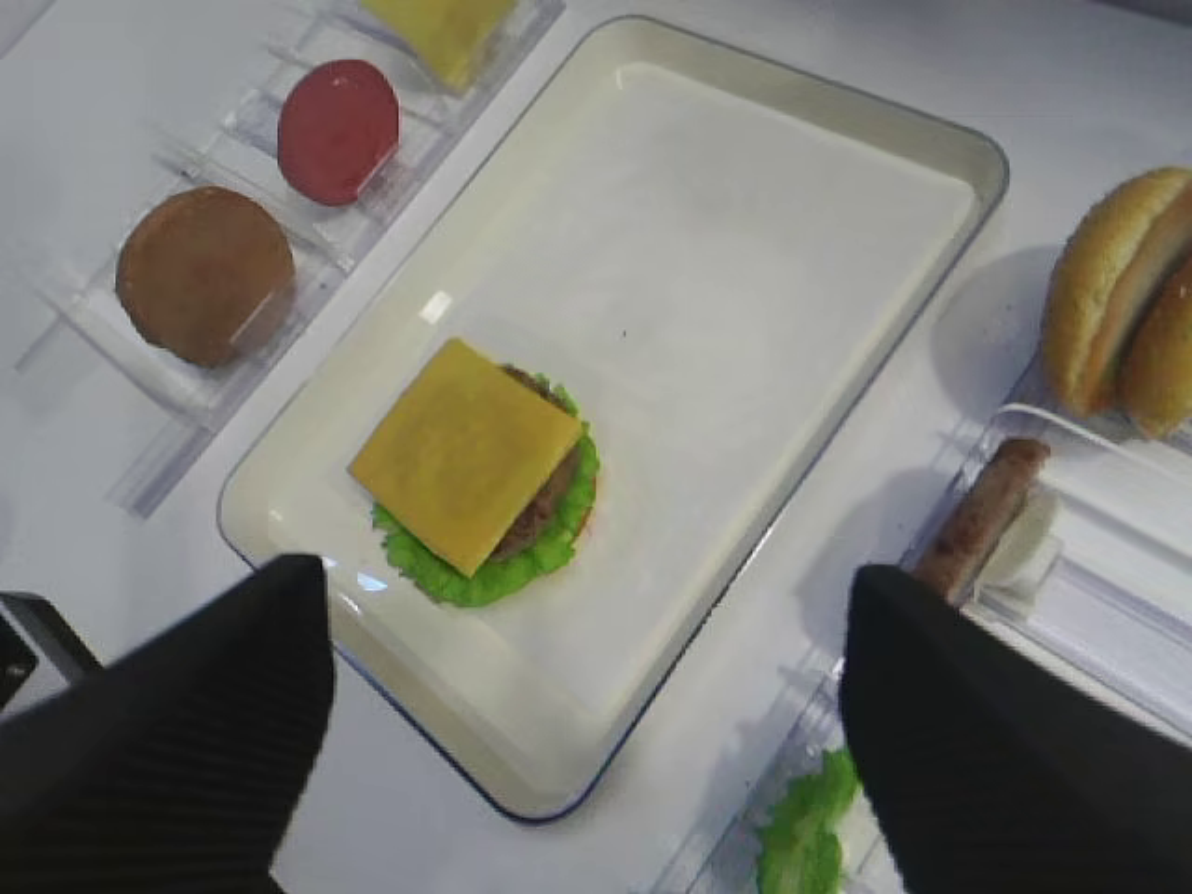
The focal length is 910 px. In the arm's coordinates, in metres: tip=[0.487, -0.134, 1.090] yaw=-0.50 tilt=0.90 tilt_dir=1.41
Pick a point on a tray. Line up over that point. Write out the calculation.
Tray: at (652, 246)
Going straight down, the gripper lands at: (865, 774)
Error right in the picture ≈ -0.077 m
Error up in the picture ≈ 0.264 m
Picture right, in the arm's axes = (cos(yaw), sin(yaw)) = (cos(-0.50), sin(-0.50)) = (0.878, -0.479)
Picture up, in the arm's axes = (-sin(yaw), cos(yaw)) = (0.479, 0.878)
Move = error right × picture right + error up × picture up = -0.077 × (0.878, -0.479) + 0.264 × (0.479, 0.878) = (0.059, 0.269) m
Target = tip + move = (0.487, -0.134) + (0.059, 0.269) = (0.546, 0.135) m
Length of the move = √(0.059² + 0.269²) = 0.275 m
Lined up to begin with (within 0.02 m)? 0.275 ≥ 0.02, so no
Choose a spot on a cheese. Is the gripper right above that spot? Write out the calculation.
Cheese: at (466, 447)
Going straight down, the gripper lands at: (865, 774)
Error right in the picture ≈ -0.151 m
Error up in the picture ≈ 0.137 m
Picture right, in the arm's axes = (cos(yaw), sin(yaw)) = (cos(-0.50), sin(-0.50)) = (0.878, -0.479)
Picture up, in the arm's axes = (-sin(yaw), cos(yaw)) = (0.479, 0.878)
Move = error right × picture right + error up × picture up = -0.151 × (0.878, -0.479) + 0.137 × (0.479, 0.878) = (-0.067, 0.193) m
Target = tip + move = (0.487, -0.134) + (-0.067, 0.193) = (0.420, 0.059) m
Length of the move = √((-0.067)² + 0.193²) = 0.204 m
Lined up (within 0.02 m)? 0.204 ≥ 0.02, so no
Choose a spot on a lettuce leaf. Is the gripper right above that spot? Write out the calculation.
Lettuce leaf: at (498, 578)
Going straight down, the gripper lands at: (865, 774)
Error right in the picture ≈ -0.145 m
Error up in the picture ≈ 0.082 m
Picture right, in the arm's axes = (cos(yaw), sin(yaw)) = (cos(-0.50), sin(-0.50)) = (0.878, -0.479)
Picture up, in the arm's axes = (-sin(yaw), cos(yaw)) = (0.479, 0.878)
Move = error right × picture right + error up × picture up = -0.145 × (0.878, -0.479) + 0.082 × (0.479, 0.878) = (-0.088, 0.141) m
Target = tip + move = (0.487, -0.134) + (-0.088, 0.141) = (0.399, 0.007) m
Length of the move = √((-0.088)² + 0.141²) = 0.166 m
Lined up (within 0.02 m)? 0.166 ≥ 0.02, so no
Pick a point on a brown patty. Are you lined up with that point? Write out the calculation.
Brown patty: at (205, 259)
Going straight down, the gripper lands at: (865, 774)
Error right in the picture ≈ -0.297 m
Error up in the picture ≈ 0.256 m
Picture right, in the arm's axes = (cos(yaw), sin(yaw)) = (cos(-0.50), sin(-0.50)) = (0.878, -0.479)
Picture up, in the arm's axes = (-sin(yaw), cos(yaw)) = (0.479, 0.878)
Move = error right × picture right + error up × picture up = -0.297 × (0.878, -0.479) + 0.256 × (0.479, 0.878) = (-0.138, 0.367) m
Target = tip + move = (0.487, -0.134) + (-0.138, 0.367) = (0.349, 0.233) m
Length of the move = √((-0.138)² + 0.367²) = 0.392 m
Lined up (within 0.02 m)? 0.392 ≥ 0.02, so no
